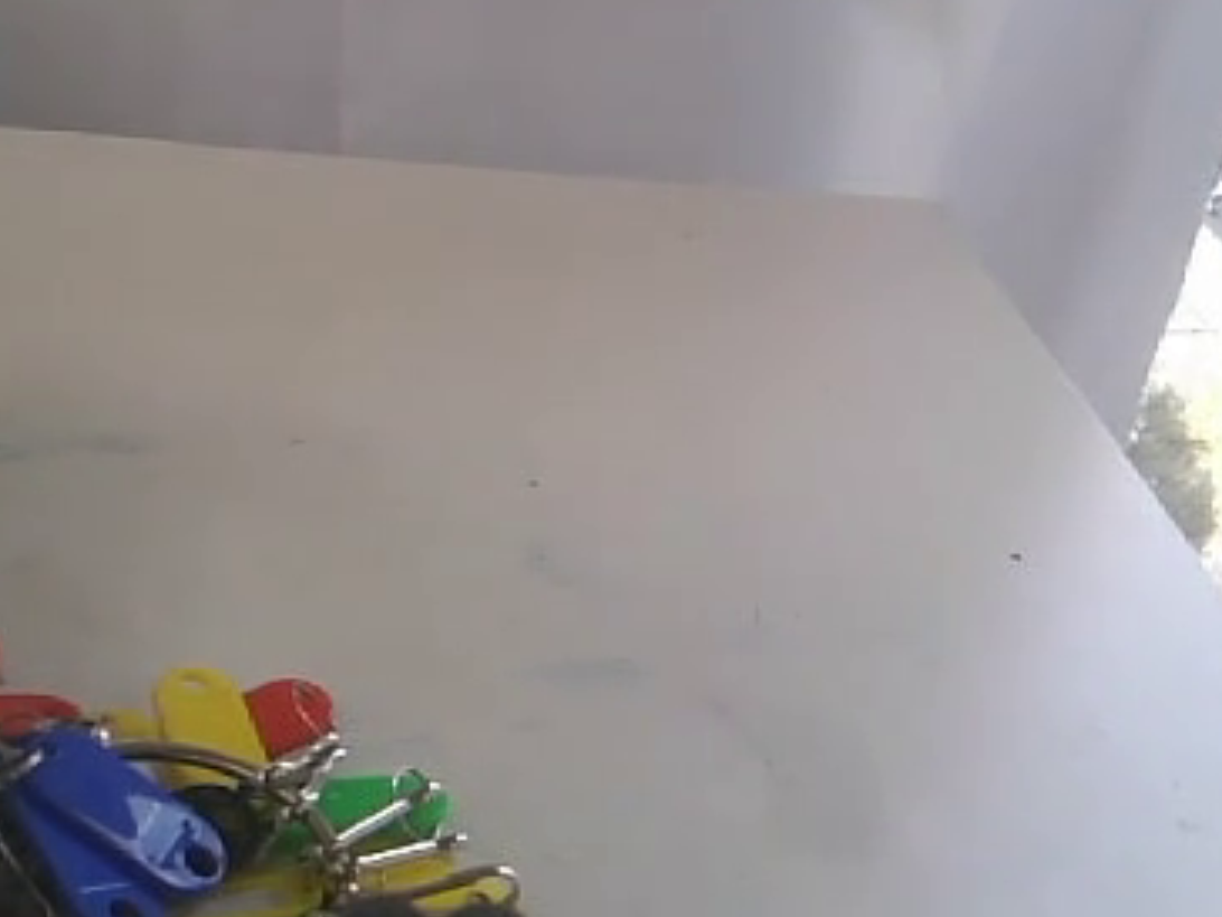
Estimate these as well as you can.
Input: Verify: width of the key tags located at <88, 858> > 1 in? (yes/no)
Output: yes
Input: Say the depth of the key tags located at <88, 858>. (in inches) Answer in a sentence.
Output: The key tags located at <88, 858> appears at a camera distance of 13.1 in.
